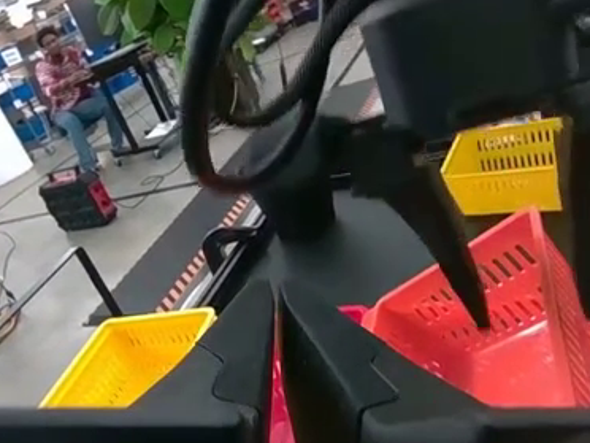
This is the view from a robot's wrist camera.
Question: Is point (324, 308) in excess of 21 centimeters from the lens?
Answer: no

Question: Is point (352, 256) in excess of 30 centimeters from the lens?
Answer: yes

Question: Is point (249, 246) in excess of 100 centimeters from the lens?
Answer: no

Question: Is point (67, 442) in excess of 2 centimeters from the lens?
Answer: yes

Question: Is point (302, 338) in excess of 11 centimeters from the lens?
Answer: no

